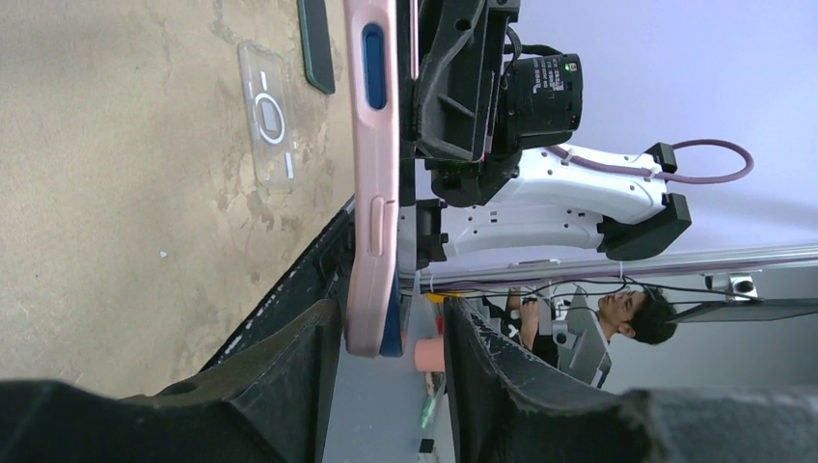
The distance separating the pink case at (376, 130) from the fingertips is 6.4 cm.
